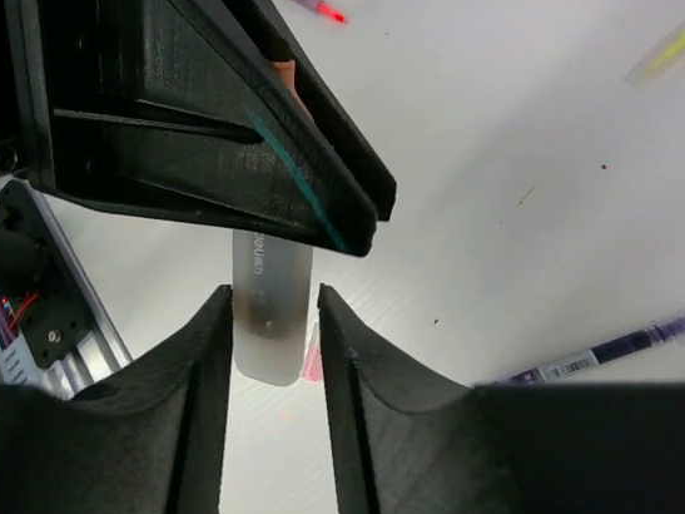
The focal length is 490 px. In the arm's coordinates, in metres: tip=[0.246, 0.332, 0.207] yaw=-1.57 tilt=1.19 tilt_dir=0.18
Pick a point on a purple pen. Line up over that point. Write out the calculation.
Purple pen: at (639, 341)
Going straight down, the gripper lands at: (275, 298)
Error right in the picture ≈ 0.130 m
Error up in the picture ≈ -0.008 m
Picture right, in the arm's axes = (cos(yaw), sin(yaw)) = (cos(-1.57), sin(-1.57)) = (0.001, -1.000)
Picture up, in the arm's axes = (-sin(yaw), cos(yaw)) = (1.000, 0.001)
Move = error right × picture right + error up × picture up = 0.130 × (0.001, -1.000) + (-0.008) × (1.000, 0.001) = (-0.008, -0.130) m
Goal = tip + move = (0.246, 0.332) + (-0.008, -0.130) = (0.238, 0.202) m
Distance to move = √((-0.008)² + (-0.130)²) = 0.130 m
Lined up already (within 0.02 m)? 0.130 ≥ 0.02, so no
